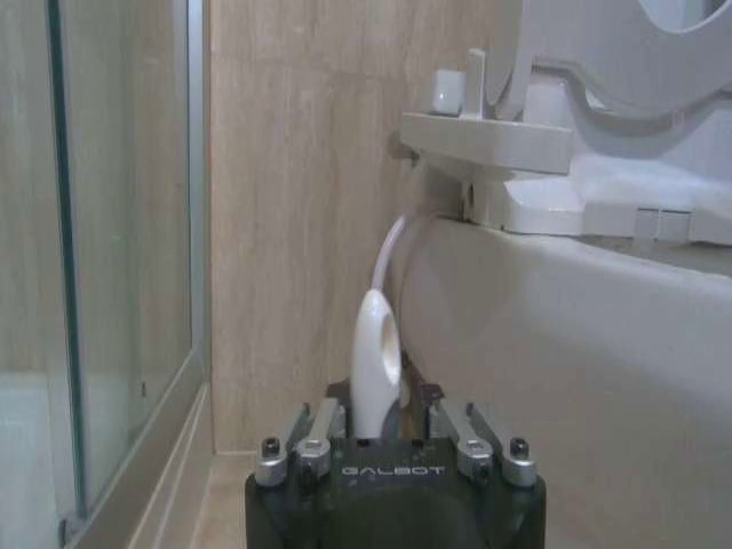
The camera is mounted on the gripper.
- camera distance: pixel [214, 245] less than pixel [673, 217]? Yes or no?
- No.
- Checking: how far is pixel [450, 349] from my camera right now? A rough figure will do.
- 452 millimetres.
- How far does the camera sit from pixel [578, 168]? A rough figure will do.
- 453 millimetres.
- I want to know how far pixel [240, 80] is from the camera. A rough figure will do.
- 702 millimetres.
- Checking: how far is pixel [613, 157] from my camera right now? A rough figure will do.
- 473 millimetres.
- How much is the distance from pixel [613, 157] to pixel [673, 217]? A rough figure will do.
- 86 millimetres.
